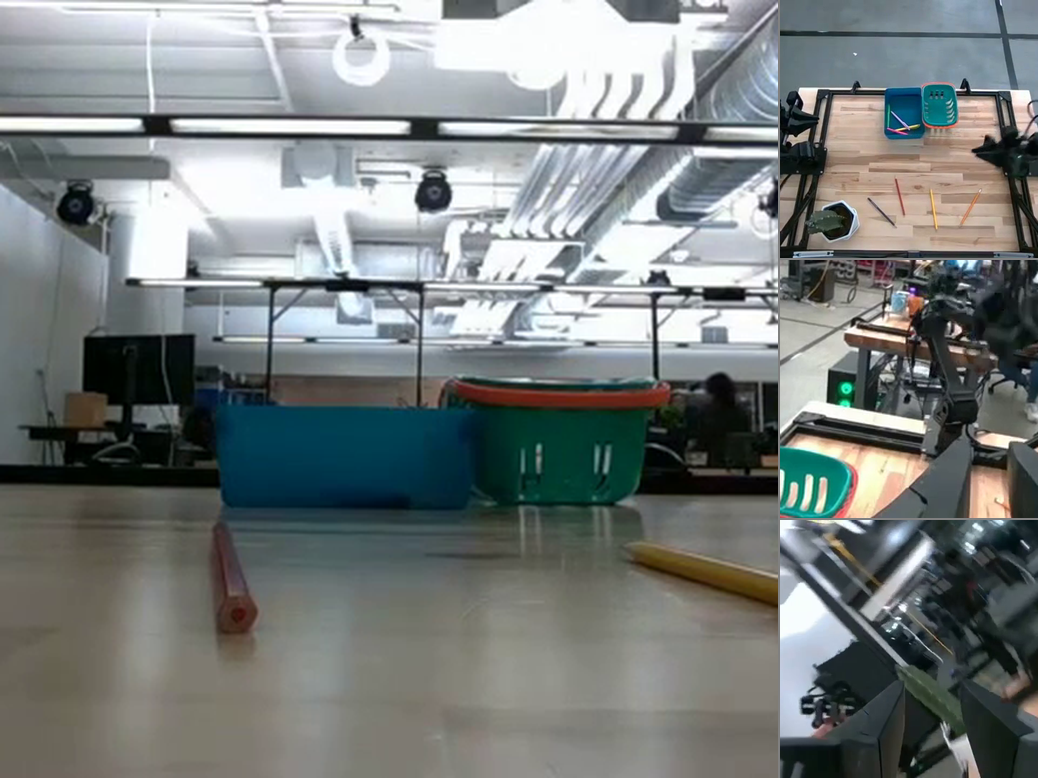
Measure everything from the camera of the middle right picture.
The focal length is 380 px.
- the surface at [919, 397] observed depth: 10 feet
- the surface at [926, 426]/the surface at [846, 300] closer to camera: The surface at [926, 426]
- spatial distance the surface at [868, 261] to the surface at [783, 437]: 17 feet
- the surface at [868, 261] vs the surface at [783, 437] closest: The surface at [783, 437]
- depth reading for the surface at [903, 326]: 7 feet
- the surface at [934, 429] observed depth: 3 feet
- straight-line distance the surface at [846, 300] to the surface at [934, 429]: 18 feet
